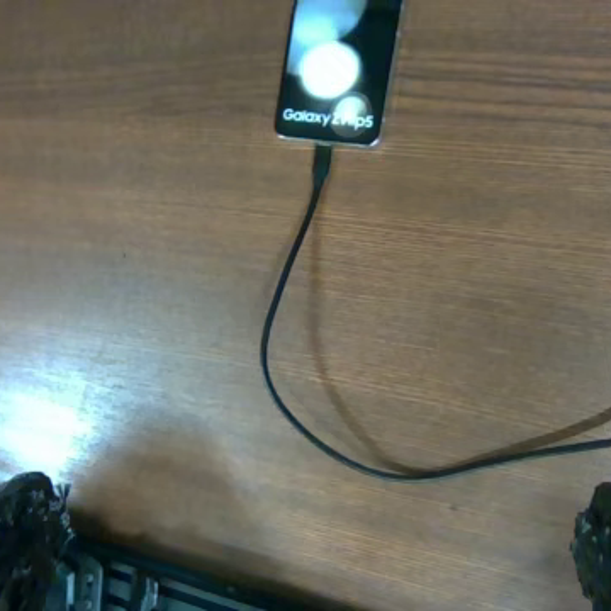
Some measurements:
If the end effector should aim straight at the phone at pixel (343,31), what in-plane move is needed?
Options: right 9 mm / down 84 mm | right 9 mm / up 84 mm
right 9 mm / up 84 mm
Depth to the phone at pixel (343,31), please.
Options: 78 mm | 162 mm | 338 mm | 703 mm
338 mm
